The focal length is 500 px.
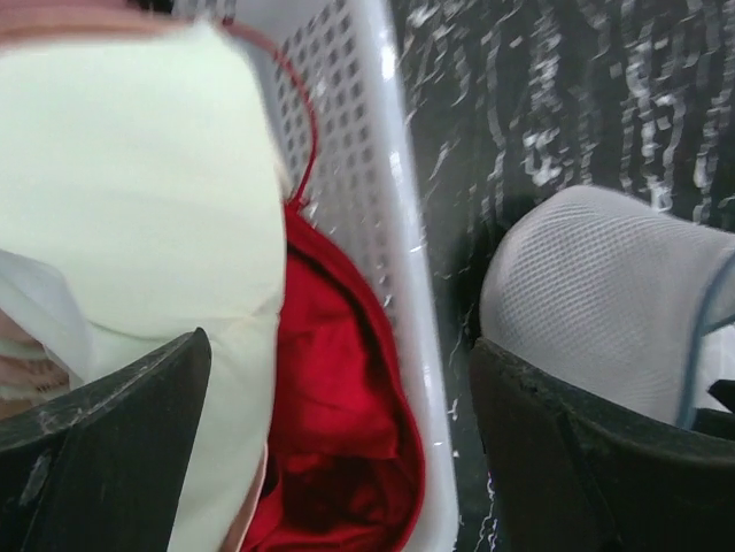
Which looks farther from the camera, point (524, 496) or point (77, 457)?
point (524, 496)

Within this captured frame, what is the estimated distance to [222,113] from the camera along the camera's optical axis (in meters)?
0.188

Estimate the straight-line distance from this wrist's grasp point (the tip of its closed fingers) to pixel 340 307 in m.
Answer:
0.086

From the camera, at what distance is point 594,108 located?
1.360 feet

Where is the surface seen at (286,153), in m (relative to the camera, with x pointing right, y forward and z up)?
(-0.047, 0.283, 0.070)

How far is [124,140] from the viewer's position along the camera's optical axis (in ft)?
0.551

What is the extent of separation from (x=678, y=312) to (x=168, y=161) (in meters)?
0.255

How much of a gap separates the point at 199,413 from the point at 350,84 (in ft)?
0.560

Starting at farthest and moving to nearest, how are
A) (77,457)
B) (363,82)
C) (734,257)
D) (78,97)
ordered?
(734,257) > (363,82) > (78,97) > (77,457)

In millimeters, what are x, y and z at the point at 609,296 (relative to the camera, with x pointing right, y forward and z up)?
(139, 293, -12)

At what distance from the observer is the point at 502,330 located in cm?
33.6

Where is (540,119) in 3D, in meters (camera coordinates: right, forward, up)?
(0.134, 0.394, 0.122)

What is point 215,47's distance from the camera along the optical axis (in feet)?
0.636

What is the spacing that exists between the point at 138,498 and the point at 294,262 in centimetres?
15.0

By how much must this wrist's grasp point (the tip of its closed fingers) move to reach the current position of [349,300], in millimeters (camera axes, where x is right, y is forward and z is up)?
(1, 89, 8)

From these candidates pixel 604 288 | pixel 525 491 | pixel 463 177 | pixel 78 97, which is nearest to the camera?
pixel 525 491

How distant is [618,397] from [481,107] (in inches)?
8.63

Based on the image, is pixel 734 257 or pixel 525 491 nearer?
pixel 525 491

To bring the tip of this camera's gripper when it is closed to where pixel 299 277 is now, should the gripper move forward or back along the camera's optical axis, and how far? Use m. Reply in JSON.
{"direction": "forward", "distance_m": 0.086}

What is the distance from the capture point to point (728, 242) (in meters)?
0.266

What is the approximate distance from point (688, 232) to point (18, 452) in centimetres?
32.1

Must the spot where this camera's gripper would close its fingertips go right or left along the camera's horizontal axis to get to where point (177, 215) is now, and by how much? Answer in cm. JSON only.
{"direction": "left", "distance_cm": 5.8}

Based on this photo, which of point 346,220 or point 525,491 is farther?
point 346,220

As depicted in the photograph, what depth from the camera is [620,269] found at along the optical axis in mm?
294

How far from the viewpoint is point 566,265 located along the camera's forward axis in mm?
313

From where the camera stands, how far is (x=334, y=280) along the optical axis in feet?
0.785

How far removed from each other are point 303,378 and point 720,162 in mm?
461
